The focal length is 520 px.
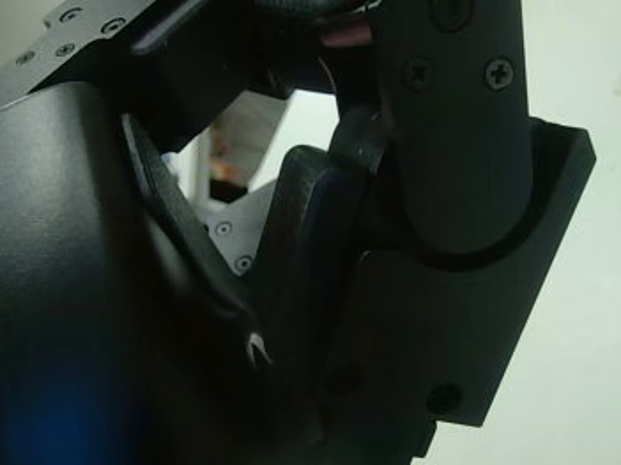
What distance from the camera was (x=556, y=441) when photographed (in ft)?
0.62

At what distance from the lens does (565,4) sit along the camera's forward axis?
0.820 feet

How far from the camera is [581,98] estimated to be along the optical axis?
225 millimetres

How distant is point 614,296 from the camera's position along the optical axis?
7.32 inches

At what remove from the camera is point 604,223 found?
198mm

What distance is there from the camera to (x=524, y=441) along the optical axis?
0.20 m

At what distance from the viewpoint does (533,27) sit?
26.7 centimetres

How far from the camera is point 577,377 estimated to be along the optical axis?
0.19 metres

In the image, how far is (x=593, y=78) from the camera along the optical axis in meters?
0.22
